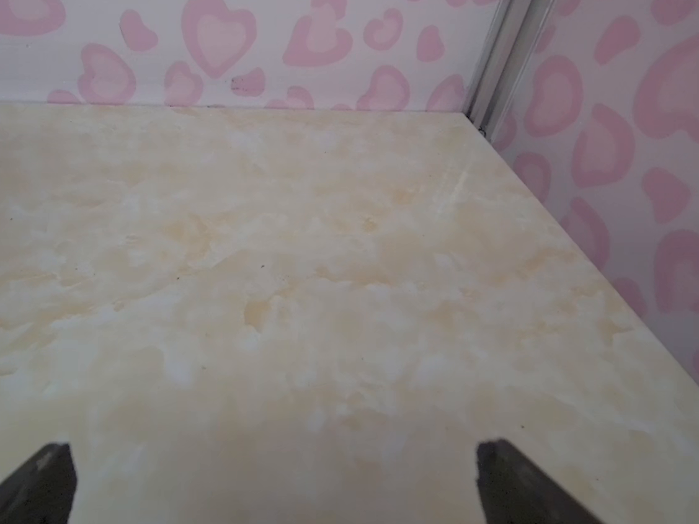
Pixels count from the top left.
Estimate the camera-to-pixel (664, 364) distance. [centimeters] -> 27.9 cm.
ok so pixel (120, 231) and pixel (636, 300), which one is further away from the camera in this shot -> Pixel (636, 300).
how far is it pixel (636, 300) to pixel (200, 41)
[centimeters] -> 43.2 cm.
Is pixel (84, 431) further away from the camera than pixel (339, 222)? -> No.
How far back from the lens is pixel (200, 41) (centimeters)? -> 38.1 cm.
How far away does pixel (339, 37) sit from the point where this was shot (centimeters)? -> 41.8 cm.
